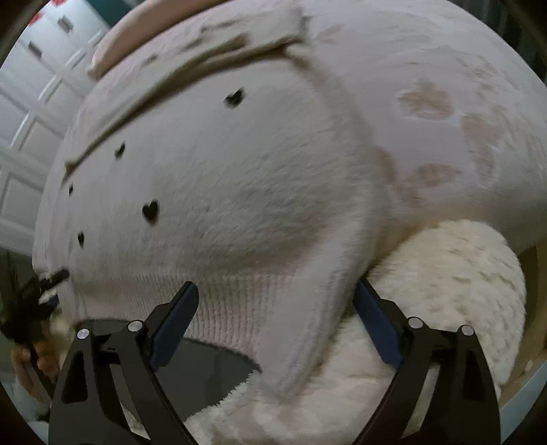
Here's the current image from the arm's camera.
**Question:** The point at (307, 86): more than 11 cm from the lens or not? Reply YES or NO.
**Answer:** YES.

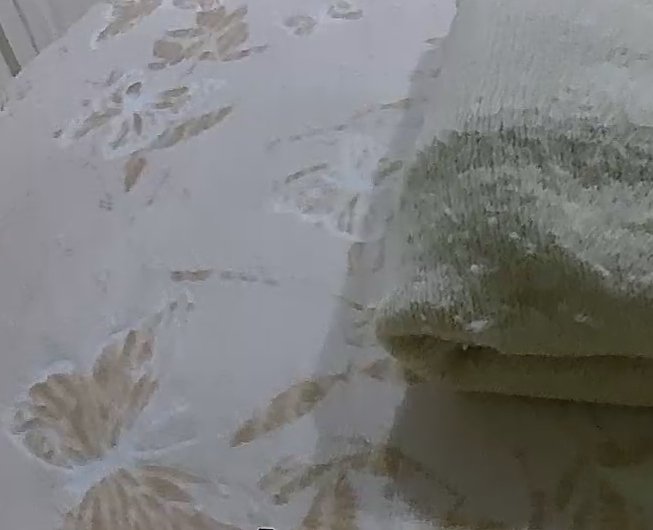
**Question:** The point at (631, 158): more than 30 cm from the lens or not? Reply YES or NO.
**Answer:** NO.

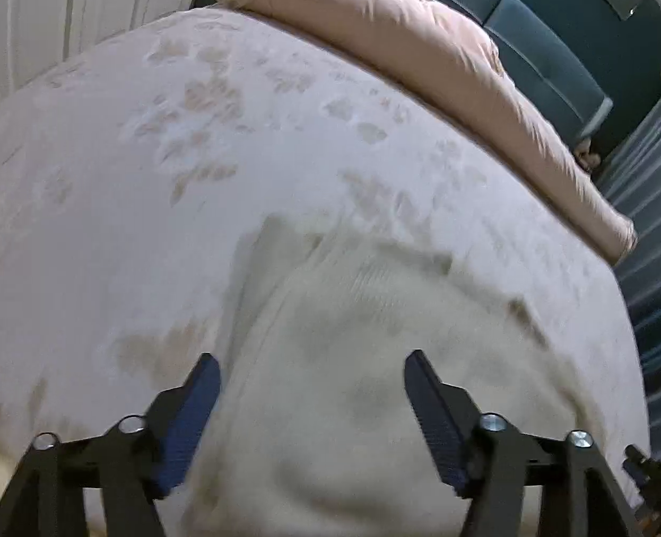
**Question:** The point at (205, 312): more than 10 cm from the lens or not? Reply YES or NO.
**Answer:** YES.

